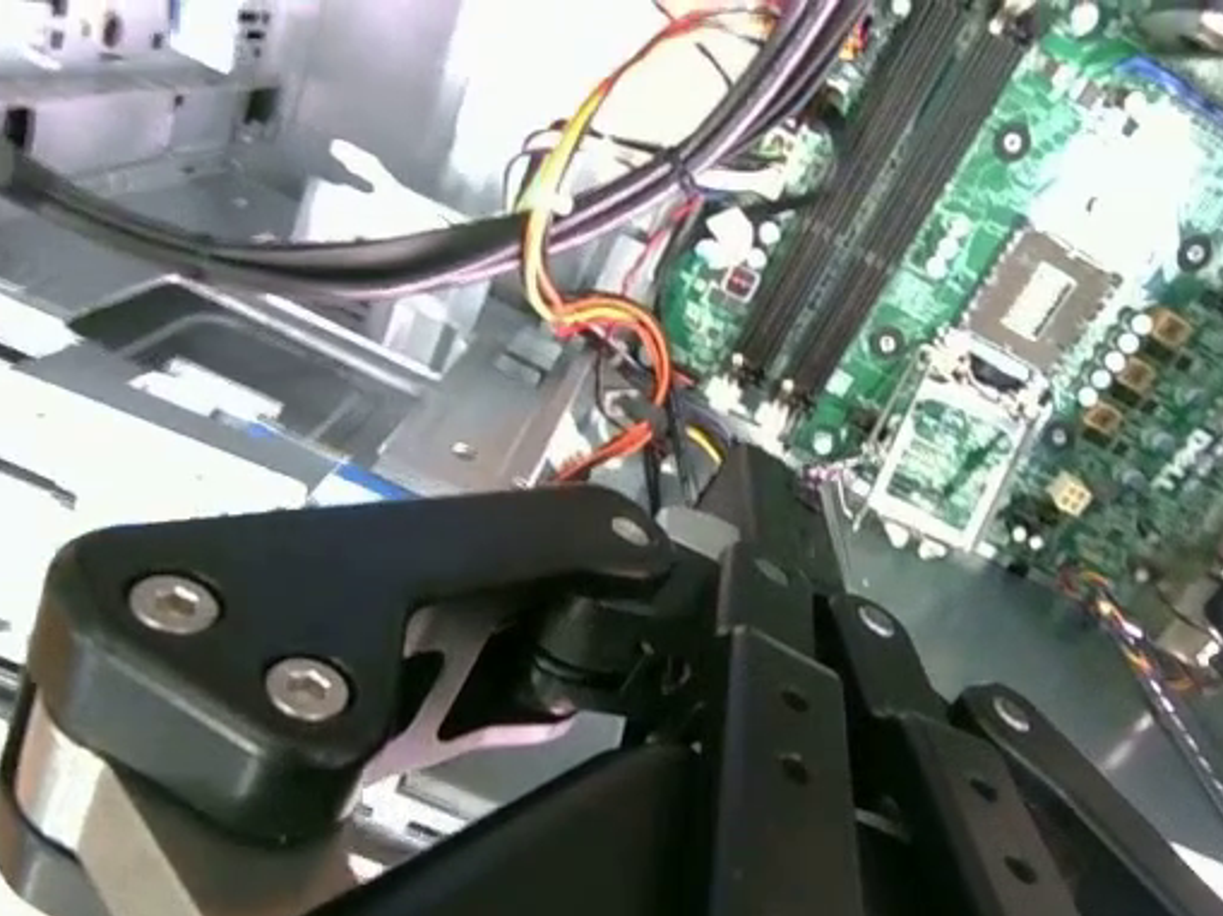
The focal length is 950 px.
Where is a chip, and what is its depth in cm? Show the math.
Position in the image: (1039, 301)
Edge pixels: (993, 273), (1084, 331)
Span in the image = √((1084 - 993)² + (331 - 273)²) = 108 px
Physical span ≈ 3.9 cm
Distance from the camera = focal length · physical span / span in the image = 950 · 3.9 / 108 = 34.3 cm
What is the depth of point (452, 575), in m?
0.093
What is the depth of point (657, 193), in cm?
25.7
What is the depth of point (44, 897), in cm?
8.3
